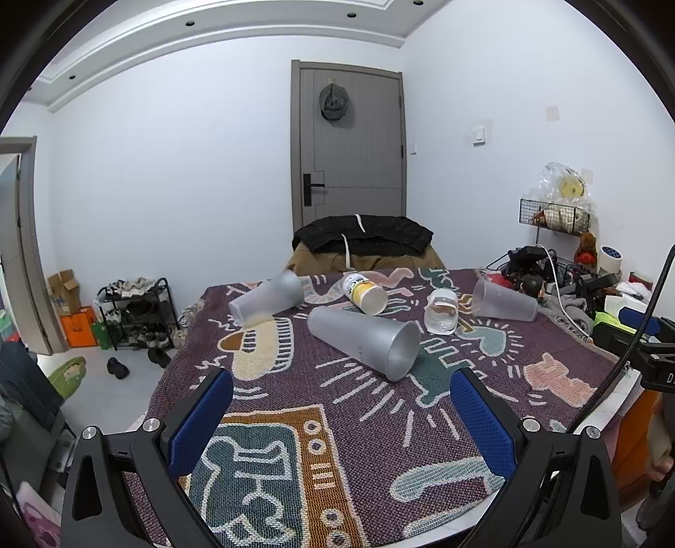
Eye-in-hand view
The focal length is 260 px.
viewer distance to the point at (533, 240) (mm) = 863
viewer distance to the point at (314, 336) (mm) = 469
viewer distance to the point at (451, 179) (mm) = 1344
viewer distance to the point at (325, 424) (mm) = 277
viewer distance to the point at (285, 360) (mm) = 399
viewer distance to the point at (425, 446) (mm) = 240
the point at (264, 153) distance from viewpoint (mm) = 1563
real distance the point at (425, 446) to the point at (533, 240) (mm) = 1034
